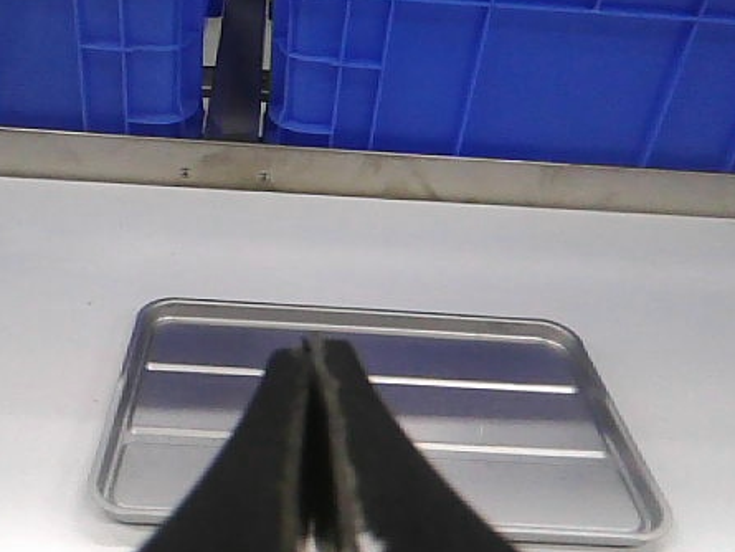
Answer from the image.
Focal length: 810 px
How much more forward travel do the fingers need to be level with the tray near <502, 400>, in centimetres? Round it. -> 24 centimetres.
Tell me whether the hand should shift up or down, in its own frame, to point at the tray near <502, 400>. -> Down.
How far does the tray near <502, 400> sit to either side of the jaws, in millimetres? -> 97 millimetres to the right.
